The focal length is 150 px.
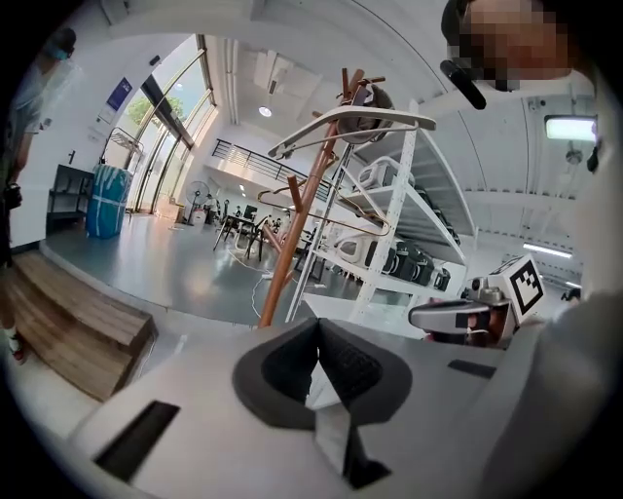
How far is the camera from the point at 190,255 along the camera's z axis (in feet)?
6.077

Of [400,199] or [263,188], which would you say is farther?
[263,188]

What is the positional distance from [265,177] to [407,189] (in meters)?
6.250

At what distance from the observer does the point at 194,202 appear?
3941 mm

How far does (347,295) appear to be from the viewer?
2.850 m

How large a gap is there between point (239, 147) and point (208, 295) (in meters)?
6.375

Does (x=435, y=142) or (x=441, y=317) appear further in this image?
(x=435, y=142)

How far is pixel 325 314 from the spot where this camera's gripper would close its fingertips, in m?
0.878

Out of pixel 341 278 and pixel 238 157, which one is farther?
pixel 238 157

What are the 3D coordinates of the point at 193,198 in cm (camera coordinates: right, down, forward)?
(-400.3, -164.6, 389.1)

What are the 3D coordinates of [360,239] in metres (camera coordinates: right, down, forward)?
(0.250, -0.048, 0.772)

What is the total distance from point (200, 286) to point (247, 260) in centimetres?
140.0

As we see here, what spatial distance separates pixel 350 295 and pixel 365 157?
2.567 meters

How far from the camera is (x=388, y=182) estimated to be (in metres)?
0.708

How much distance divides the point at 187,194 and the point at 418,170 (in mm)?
5785

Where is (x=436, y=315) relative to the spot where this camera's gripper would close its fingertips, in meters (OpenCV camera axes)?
(0.135, 0.026, 0.024)

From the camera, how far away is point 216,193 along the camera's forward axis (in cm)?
487.2

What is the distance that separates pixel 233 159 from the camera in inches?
199.39

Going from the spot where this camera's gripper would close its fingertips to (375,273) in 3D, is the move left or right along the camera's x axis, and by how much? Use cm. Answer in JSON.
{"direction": "right", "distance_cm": 23.2}

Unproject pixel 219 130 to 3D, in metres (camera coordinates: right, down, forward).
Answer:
(-3.895, -4.845, 4.407)

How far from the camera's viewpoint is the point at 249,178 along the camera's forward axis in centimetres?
535.5

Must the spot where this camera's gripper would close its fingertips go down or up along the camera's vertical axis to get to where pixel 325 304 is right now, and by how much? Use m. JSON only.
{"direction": "down", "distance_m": 0.371}

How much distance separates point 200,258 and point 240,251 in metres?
1.181

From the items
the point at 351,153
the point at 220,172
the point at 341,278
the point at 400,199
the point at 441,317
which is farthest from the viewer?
the point at 220,172

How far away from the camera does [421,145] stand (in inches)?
26.24

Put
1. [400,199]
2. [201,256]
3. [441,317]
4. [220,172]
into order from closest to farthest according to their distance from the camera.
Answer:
[441,317]
[400,199]
[201,256]
[220,172]

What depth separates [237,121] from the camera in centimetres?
459.3
